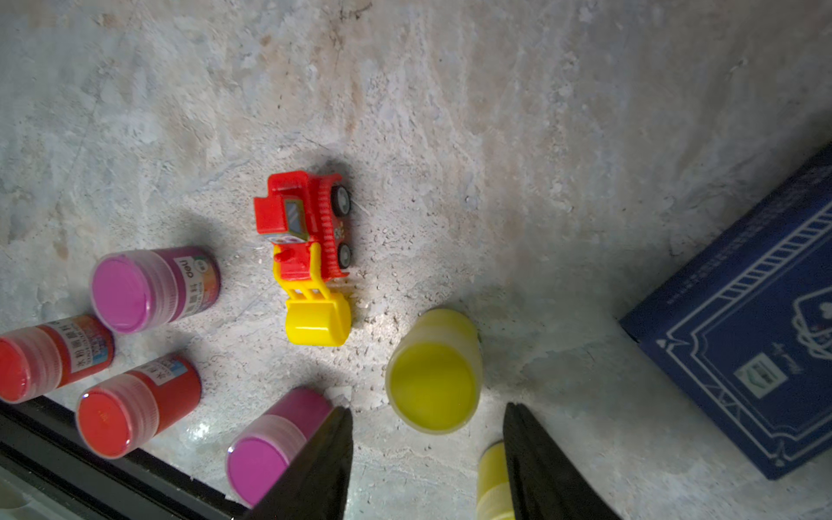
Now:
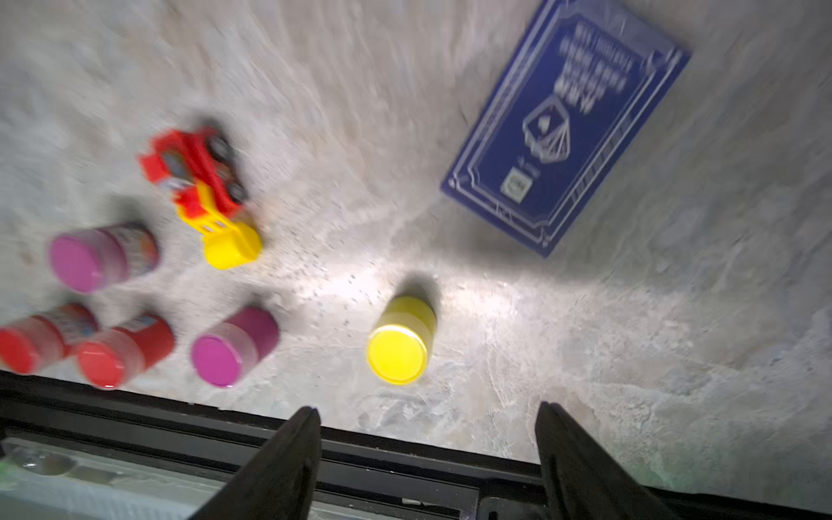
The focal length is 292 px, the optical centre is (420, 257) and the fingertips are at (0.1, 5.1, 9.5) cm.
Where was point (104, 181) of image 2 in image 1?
[182, 193]
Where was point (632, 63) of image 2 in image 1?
out of view
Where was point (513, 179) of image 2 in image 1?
[758, 366]
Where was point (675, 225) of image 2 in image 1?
out of view
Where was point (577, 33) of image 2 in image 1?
out of view
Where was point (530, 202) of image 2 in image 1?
[776, 403]
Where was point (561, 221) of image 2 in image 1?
[814, 441]
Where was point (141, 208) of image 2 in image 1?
[215, 235]
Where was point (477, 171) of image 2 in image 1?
[705, 340]
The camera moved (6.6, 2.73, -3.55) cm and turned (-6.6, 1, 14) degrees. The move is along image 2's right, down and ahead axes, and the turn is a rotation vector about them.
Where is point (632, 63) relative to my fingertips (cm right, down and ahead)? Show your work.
In image 1: out of view, so can't triangulate
Estimated depth ~ 11.5 cm
Right of the camera ~ 8.4 cm
Down from the camera ~ -7.2 cm
From the fingertips = (right, down, depth) - fingertips = (8.4, -7.2, 11.5) - (0.1, 5.1, 9.5) = (8.3, -12.3, 2.0) cm
Would closing now pinch that exact spot? no
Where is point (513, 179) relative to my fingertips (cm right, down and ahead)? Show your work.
In image 1: (758, 366)
Lens distortion: small
Corrected for the turn = (758, 366) rotated by (6.6, -1, -14) degrees = (752, 248)
Parallax in x = 752 - 513 = 239 px
Pixels from centre = 752 - 420 = 332 px
Depth = (focal length * move right - pixels from centre * move ahead) / parallax = (292 * 6.6 - 332 * (-3.55)) / 239 = (1927.2 - (-1178.6)) / 239 = 3105.8 / 239 = 13.0 cm
Right of the camera ~ 4.1 cm
Down from the camera ~ -3.2 cm
From the fingertips = (right, down, depth) - fingertips = (4.1, -3.2, 13.0) - (0.1, 5.1, 9.5) = (4.0, -8.3, 3.5) cm
Would closing now pinch that exact spot? no
